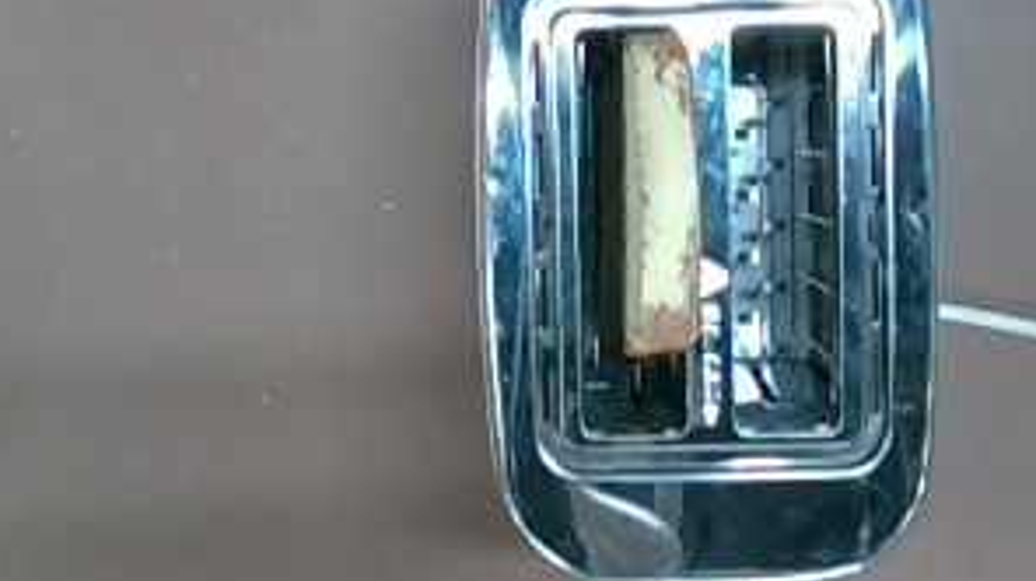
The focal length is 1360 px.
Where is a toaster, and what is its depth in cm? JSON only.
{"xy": [705, 99], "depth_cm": 45.9}
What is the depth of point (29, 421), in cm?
64.6
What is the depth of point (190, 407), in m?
0.643
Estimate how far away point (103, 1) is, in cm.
63.3
